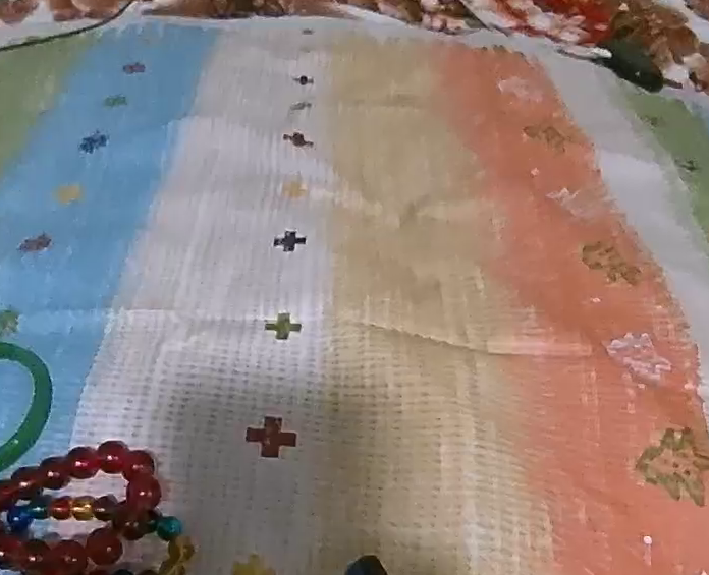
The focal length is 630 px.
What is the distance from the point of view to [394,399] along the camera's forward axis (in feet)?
0.87

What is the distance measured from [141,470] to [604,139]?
0.44m

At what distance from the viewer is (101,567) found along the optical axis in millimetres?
197

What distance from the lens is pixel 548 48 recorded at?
0.61 m

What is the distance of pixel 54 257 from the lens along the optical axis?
0.31m

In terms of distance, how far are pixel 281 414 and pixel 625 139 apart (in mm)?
404

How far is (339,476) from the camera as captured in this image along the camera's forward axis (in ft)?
0.78

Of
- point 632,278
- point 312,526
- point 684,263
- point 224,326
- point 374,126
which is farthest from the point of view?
point 374,126

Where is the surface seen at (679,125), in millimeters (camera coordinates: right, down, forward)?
(329, -171, 549)

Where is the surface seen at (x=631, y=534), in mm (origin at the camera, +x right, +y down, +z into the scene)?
(124, 95, 235)

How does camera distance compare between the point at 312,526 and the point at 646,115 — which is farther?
the point at 646,115

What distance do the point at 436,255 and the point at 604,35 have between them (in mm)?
501

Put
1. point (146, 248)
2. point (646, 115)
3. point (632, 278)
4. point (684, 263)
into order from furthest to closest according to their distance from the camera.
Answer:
point (646, 115) > point (684, 263) > point (632, 278) > point (146, 248)

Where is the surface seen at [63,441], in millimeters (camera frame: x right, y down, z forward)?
(-119, 62, 233)

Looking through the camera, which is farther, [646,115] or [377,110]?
[646,115]

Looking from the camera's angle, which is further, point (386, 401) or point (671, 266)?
point (671, 266)

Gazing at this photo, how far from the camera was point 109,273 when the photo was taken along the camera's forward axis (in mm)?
308

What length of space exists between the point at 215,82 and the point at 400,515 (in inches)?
14.68

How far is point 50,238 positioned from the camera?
0.33 meters

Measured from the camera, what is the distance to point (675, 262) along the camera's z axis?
380mm

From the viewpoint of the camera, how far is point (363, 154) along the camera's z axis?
0.41m

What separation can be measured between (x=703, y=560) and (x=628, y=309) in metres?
0.14

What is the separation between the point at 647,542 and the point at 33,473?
0.26 meters
